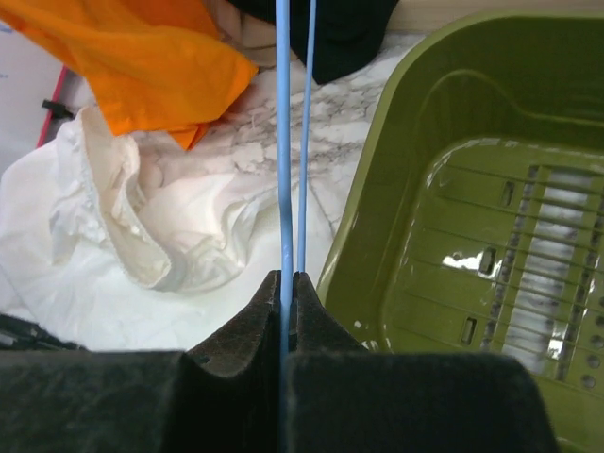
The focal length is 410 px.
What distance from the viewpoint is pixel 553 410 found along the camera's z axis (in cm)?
31.5

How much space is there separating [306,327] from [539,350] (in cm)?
31.4

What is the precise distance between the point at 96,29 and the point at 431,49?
12.54 inches

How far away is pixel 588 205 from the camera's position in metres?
0.34

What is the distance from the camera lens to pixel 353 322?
1.029 feet

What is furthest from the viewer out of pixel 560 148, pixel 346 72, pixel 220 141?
pixel 220 141

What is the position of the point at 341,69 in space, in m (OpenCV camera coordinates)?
(0.046, -0.183, 0.476)

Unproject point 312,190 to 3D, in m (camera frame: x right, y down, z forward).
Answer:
(0.012, -0.041, 0.461)

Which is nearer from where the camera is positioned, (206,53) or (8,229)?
(206,53)

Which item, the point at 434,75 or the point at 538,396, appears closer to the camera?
the point at 538,396

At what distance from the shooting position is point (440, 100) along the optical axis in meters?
0.32

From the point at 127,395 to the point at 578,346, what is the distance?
0.38 metres

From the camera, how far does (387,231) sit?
0.33 m

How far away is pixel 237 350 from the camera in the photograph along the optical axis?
0.262 ft

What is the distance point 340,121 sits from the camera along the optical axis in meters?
0.47

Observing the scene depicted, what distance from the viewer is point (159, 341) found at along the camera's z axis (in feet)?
1.51

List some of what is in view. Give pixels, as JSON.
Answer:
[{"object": "thin light-blue wire hanger", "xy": [283, 142]}]

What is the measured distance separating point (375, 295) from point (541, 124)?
0.20m
